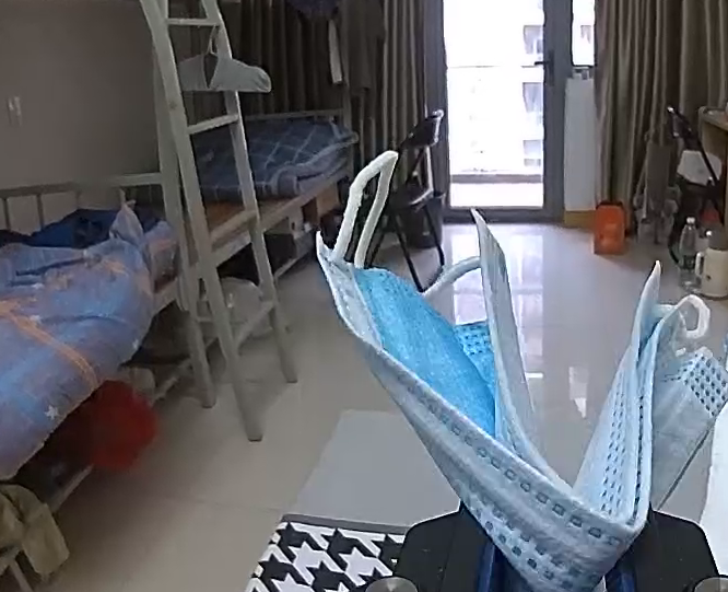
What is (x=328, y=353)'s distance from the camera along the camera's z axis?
2483mm

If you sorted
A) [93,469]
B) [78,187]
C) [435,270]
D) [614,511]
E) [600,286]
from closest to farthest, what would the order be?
[614,511] → [93,469] → [78,187] → [600,286] → [435,270]

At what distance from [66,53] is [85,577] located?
2.232 meters

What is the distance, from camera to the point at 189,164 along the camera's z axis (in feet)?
5.664

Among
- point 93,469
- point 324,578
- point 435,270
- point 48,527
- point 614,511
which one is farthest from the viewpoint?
point 435,270

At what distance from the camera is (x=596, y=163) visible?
368.3cm

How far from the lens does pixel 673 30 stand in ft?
10.620

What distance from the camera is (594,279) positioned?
9.780 feet

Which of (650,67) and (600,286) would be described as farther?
(650,67)

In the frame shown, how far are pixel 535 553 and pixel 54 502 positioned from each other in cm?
173.2

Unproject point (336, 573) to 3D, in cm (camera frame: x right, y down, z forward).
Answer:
(-2.5, 17.4, 40.5)

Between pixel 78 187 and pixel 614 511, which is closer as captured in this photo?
pixel 614 511

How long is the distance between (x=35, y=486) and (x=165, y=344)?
0.811 meters

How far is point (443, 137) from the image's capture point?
12.918 feet

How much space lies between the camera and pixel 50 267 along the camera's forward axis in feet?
4.883

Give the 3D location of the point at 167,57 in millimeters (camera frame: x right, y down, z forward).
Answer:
(-543, -603, 1643)

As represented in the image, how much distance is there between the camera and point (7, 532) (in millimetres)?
1360

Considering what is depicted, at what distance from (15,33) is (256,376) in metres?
1.716

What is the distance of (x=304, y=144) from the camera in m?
3.404

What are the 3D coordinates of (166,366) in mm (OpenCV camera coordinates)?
(-689, 233, 2247)

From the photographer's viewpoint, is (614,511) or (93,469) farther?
(93,469)

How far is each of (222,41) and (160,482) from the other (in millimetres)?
1292

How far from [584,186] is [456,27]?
4.017 feet
